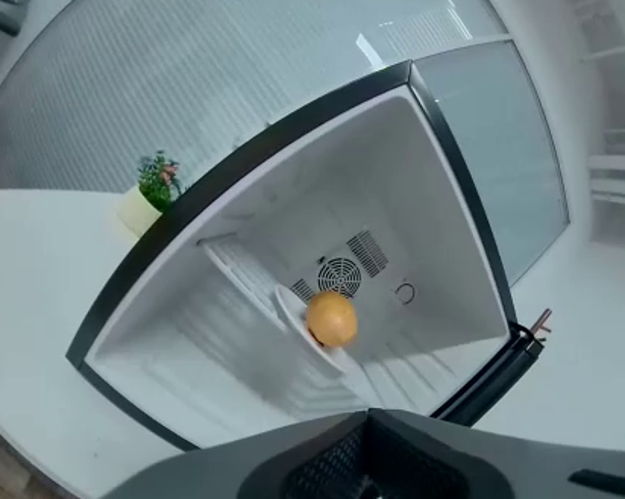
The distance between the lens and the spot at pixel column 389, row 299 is 433 mm.
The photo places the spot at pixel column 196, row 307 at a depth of 370 mm.
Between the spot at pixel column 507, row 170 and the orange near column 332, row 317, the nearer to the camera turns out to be the orange near column 332, row 317.
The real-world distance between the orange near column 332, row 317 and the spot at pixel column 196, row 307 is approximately 242 mm.
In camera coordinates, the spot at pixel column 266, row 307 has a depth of 235 mm.
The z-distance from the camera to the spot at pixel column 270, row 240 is 392 mm.
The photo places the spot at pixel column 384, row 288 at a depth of 429 mm.
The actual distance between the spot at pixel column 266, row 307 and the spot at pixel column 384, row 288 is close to 272 mm.
